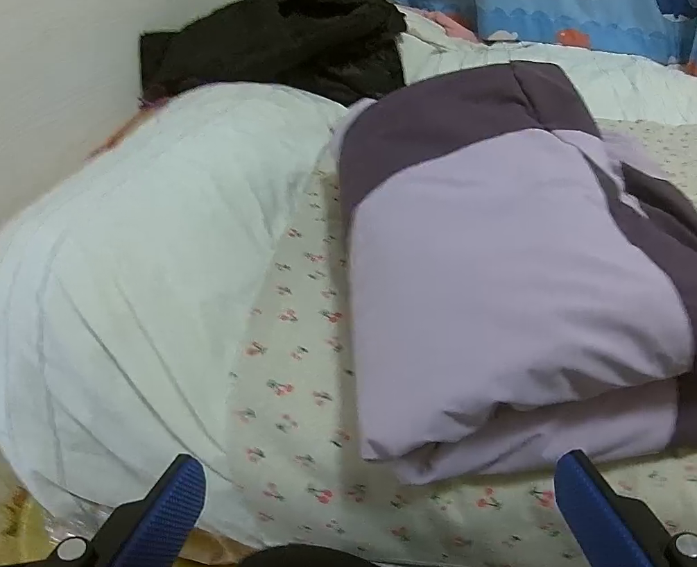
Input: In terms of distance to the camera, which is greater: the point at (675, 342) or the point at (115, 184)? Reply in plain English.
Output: Of the point at (675, 342) and the point at (115, 184), the one sitting further away is the point at (115, 184).
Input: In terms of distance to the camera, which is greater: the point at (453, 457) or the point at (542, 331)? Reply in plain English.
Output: Of the point at (453, 457) and the point at (542, 331), the one sitting further away is the point at (453, 457).
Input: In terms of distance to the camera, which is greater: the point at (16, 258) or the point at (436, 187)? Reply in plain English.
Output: Of the point at (16, 258) and the point at (436, 187), the one sitting further away is the point at (16, 258).
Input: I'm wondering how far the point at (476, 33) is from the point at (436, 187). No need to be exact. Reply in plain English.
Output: Straight-line distance, the point at (436, 187) to the point at (476, 33): 1038 mm.
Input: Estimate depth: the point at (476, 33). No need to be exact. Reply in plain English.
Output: The distance from the camera to the point at (476, 33) is 1029 mm.
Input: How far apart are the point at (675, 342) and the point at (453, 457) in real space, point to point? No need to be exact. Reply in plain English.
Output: Measured point to point, the point at (675, 342) and the point at (453, 457) are 139 mm apart.
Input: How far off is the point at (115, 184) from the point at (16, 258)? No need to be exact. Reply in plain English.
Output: As the crow flies, the point at (16, 258) to the point at (115, 184) is 130 mm.
